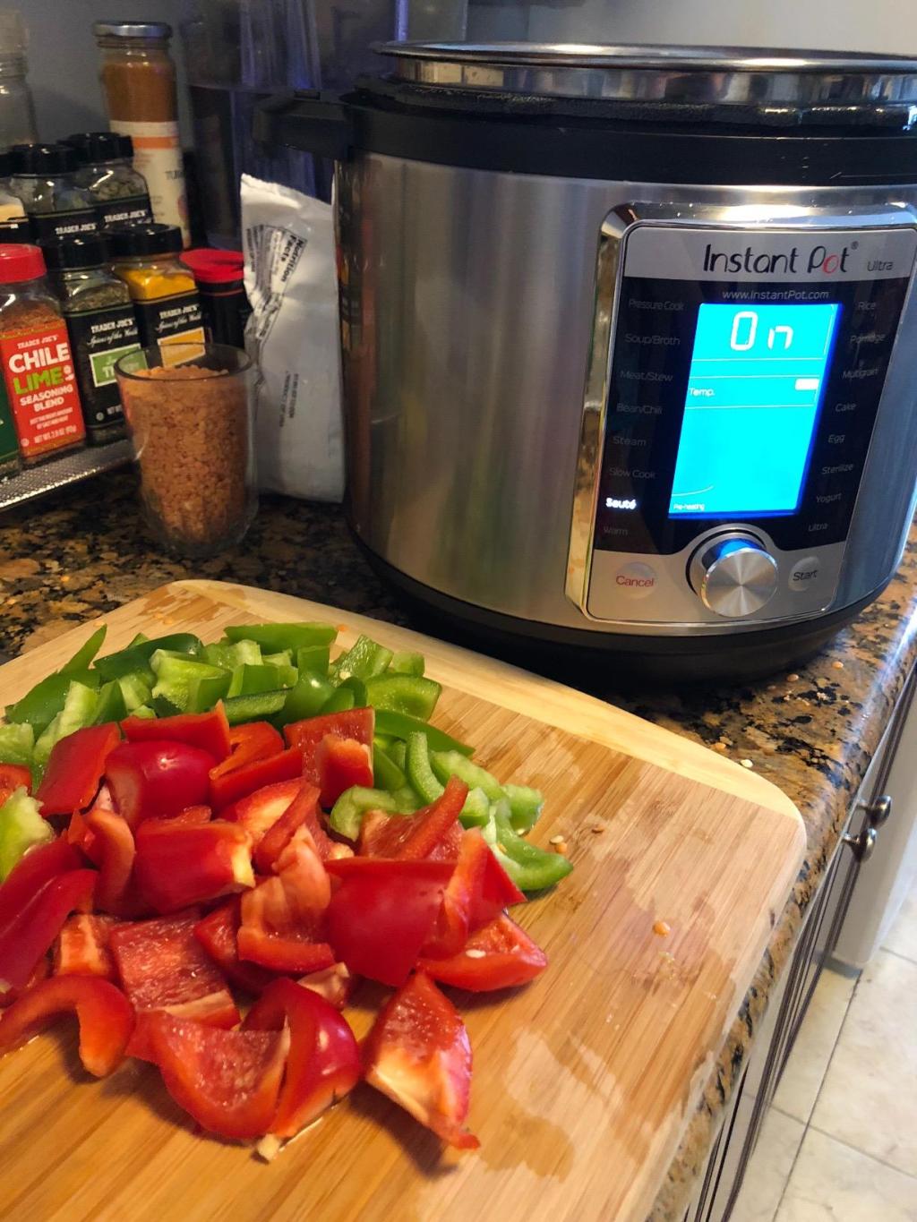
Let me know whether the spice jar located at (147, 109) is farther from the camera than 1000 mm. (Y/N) N.
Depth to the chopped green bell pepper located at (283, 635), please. Roughly 58.0 cm.
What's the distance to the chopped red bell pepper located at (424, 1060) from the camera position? 44.0 cm, roughly.
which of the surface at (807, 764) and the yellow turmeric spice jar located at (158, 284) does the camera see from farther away I'd go with the yellow turmeric spice jar located at (158, 284).
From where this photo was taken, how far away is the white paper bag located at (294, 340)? That's 68.9 cm.
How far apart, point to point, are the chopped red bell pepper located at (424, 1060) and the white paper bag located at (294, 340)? Somewhere around 38.2 cm.
